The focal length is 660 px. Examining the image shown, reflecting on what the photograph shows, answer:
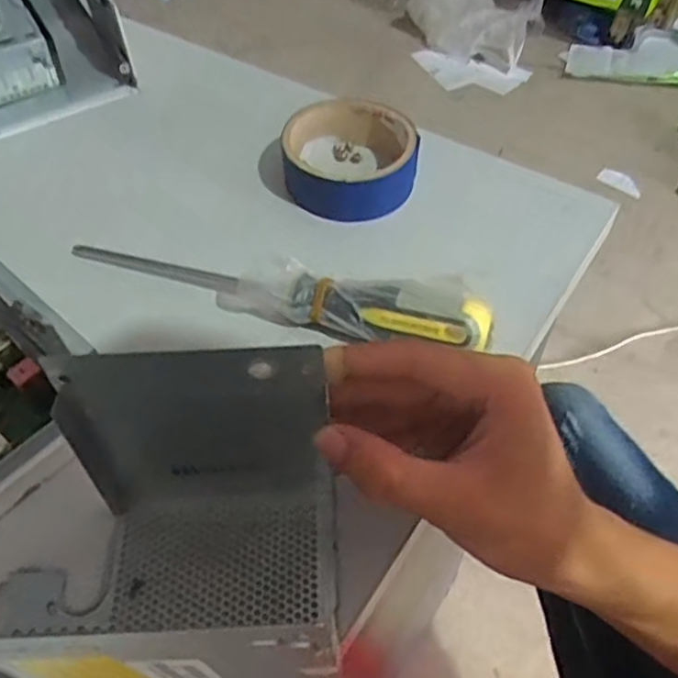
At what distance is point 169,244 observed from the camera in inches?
20.31

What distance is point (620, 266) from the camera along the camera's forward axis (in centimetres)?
137.3

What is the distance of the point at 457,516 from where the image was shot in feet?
0.81

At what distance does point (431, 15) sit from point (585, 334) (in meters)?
1.23

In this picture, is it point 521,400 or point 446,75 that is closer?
point 521,400

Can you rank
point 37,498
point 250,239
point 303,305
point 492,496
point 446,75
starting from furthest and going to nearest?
1. point 446,75
2. point 250,239
3. point 303,305
4. point 37,498
5. point 492,496

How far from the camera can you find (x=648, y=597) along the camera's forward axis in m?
0.27

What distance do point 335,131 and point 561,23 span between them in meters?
1.85

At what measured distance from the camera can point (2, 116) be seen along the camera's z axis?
20.31 inches

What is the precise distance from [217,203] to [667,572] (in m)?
0.36

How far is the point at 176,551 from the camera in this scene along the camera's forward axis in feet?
0.98

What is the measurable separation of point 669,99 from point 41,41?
6.047 ft

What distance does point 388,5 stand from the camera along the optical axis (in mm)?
2150

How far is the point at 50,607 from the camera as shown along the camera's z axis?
28.6 centimetres

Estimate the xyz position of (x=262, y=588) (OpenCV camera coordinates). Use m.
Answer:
(-0.033, 0.109, 0.287)

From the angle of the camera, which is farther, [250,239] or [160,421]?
[250,239]

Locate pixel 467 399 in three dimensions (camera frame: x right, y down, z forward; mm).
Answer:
(49, 23, 252)

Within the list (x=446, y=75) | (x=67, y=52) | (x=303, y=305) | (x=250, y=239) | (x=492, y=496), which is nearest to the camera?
(x=492, y=496)

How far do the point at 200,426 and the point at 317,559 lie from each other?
0.08m

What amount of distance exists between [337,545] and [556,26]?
209.7 cm

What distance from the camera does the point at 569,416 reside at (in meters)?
0.59

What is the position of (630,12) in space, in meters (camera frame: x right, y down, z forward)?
(0.864, -0.968, 1.956)

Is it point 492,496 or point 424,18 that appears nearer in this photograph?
point 492,496
